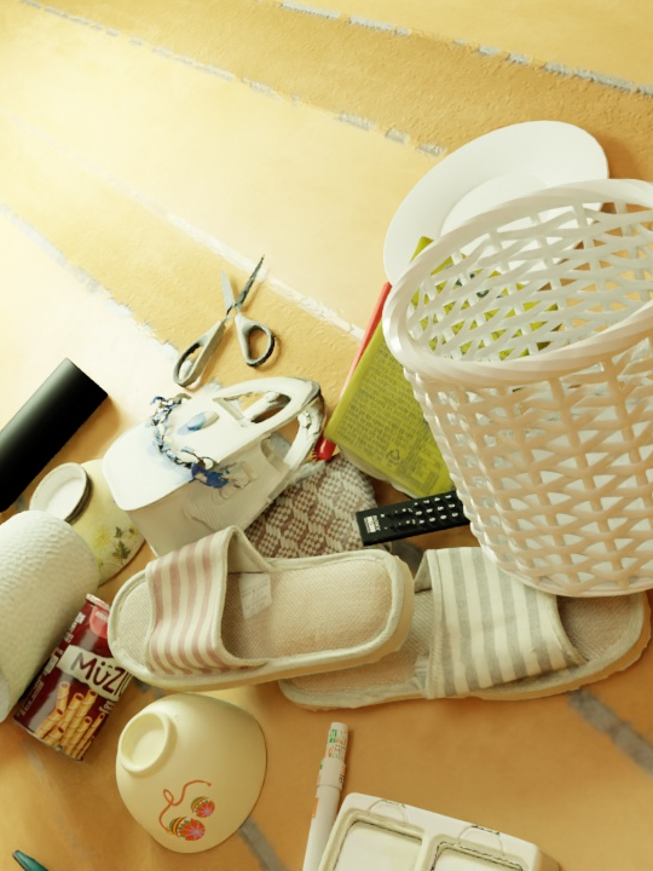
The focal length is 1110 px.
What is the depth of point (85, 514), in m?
1.033
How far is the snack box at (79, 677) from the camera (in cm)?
93.0
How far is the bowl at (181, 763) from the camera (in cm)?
82.5
